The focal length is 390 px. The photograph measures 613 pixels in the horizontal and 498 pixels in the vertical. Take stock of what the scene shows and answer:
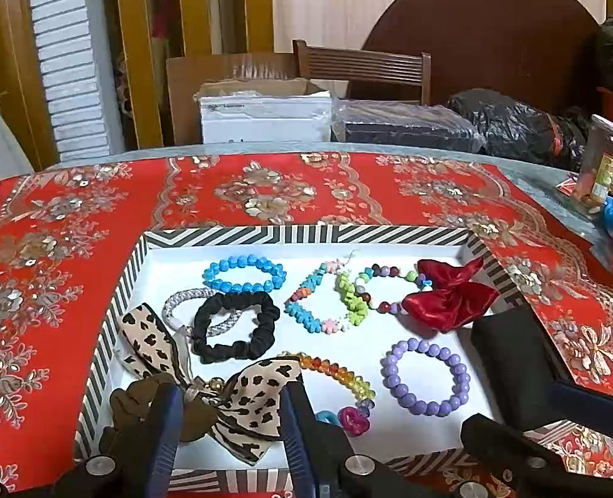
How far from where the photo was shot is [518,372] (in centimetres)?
23.5

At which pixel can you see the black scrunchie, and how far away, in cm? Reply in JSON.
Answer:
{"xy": [235, 328], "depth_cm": 29.1}

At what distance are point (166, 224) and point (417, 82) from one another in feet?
2.891

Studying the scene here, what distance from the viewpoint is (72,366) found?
0.797ft

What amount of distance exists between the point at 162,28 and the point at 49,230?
3.046 feet

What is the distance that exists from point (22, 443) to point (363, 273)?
0.311 metres

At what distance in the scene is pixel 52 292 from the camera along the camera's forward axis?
31.1 centimetres

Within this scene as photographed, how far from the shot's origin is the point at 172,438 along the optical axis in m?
0.091

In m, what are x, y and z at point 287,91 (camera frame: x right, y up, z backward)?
(-0.034, 0.382, -0.880)

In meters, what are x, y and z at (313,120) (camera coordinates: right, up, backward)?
(0.020, 0.252, -0.731)

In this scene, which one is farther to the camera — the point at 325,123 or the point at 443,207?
the point at 325,123

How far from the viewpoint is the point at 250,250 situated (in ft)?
1.176

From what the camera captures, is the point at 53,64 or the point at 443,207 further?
the point at 53,64

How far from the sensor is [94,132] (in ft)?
3.376

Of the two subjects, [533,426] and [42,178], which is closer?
[533,426]

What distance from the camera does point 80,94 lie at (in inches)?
37.56

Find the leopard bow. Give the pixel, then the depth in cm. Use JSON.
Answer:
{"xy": [257, 393], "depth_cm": 20.4}

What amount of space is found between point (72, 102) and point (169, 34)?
369mm

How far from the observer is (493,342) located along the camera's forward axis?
0.263m
